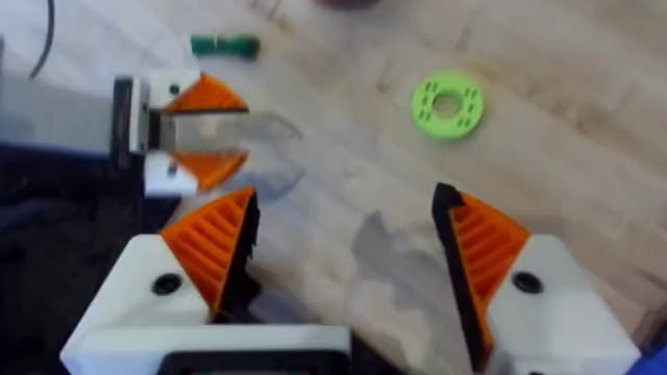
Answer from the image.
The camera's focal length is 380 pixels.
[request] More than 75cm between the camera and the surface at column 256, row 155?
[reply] no
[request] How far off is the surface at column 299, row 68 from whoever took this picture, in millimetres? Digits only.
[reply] 538
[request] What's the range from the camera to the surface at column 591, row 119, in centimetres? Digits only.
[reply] 46.5
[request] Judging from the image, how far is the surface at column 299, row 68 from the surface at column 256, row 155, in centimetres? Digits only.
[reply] 13.8
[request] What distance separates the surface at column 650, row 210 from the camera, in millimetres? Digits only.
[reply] 447
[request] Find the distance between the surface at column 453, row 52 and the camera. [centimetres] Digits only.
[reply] 50.2
